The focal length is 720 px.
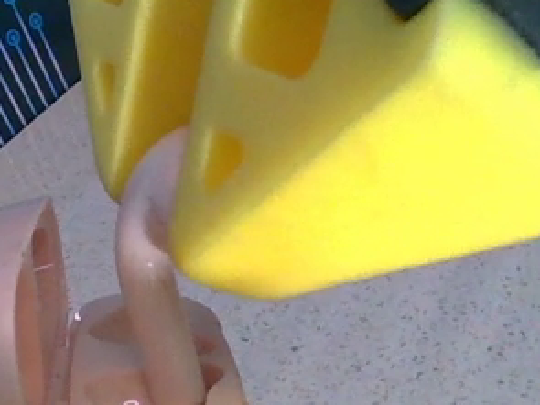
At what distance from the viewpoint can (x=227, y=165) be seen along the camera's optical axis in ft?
0.206

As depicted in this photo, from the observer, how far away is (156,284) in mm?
72

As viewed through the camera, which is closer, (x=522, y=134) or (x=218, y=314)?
(x=522, y=134)

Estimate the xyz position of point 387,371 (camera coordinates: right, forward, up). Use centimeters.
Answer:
(5.9, 38.6, -8.7)

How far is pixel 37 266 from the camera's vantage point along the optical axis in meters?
0.077

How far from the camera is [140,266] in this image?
7.1cm

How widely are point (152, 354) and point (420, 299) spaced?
364mm

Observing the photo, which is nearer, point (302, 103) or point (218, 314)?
point (302, 103)

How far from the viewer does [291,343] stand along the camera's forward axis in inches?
16.36

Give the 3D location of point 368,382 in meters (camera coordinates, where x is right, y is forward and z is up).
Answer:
(0.049, 0.383, -0.092)

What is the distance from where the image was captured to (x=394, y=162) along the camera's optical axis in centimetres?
5.4

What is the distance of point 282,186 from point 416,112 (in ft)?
0.039

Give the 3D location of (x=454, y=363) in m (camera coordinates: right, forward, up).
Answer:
(0.092, 0.382, -0.081)

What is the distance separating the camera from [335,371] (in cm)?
39.3

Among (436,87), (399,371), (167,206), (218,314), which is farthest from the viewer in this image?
(218,314)

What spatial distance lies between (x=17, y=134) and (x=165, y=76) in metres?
0.696

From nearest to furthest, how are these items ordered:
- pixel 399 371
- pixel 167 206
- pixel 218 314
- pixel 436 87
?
pixel 436 87
pixel 167 206
pixel 399 371
pixel 218 314

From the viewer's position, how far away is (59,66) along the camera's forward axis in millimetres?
771

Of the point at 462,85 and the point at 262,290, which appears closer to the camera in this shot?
the point at 462,85

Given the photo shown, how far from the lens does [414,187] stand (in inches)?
2.28

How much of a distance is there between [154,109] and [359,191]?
0.029 meters

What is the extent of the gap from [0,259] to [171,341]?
0.019 metres

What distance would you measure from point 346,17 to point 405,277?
1.309 ft
